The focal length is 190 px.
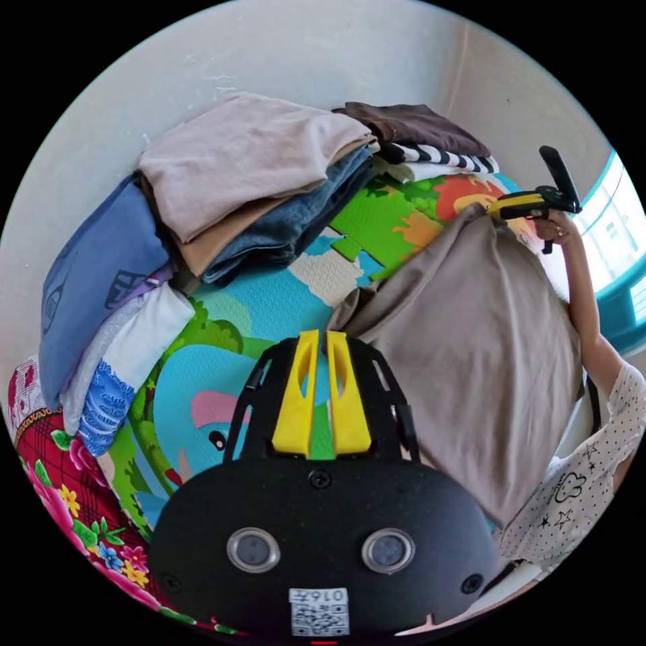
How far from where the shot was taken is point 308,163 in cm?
16.6

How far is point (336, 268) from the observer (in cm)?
26.9

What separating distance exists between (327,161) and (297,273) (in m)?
0.17

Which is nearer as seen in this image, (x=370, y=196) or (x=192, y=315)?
(x=192, y=315)

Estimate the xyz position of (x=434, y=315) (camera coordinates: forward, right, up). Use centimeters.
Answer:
(23.2, 14.6, 2.1)

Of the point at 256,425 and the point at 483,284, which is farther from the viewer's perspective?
the point at 483,284

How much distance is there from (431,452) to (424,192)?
479mm

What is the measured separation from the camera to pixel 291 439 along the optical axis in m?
0.06

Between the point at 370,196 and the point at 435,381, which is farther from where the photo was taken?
the point at 370,196

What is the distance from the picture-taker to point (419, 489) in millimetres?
40

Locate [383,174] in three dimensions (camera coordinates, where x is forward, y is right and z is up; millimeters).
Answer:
(333, 131, 353)

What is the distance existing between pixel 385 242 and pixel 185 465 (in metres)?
0.47

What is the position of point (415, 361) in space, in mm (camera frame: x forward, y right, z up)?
(222, 112, -38)

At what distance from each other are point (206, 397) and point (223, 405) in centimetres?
3.0

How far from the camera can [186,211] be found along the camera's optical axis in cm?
16.3

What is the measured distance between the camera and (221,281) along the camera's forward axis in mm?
258

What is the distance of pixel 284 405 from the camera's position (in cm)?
7.5

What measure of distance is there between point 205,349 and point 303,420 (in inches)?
9.51

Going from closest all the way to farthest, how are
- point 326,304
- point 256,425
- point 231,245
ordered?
point 256,425 < point 231,245 < point 326,304

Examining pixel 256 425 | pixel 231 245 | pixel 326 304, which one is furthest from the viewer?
pixel 326 304

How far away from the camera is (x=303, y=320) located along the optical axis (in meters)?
0.25

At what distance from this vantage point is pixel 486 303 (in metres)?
0.23

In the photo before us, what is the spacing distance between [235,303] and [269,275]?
2.61 inches
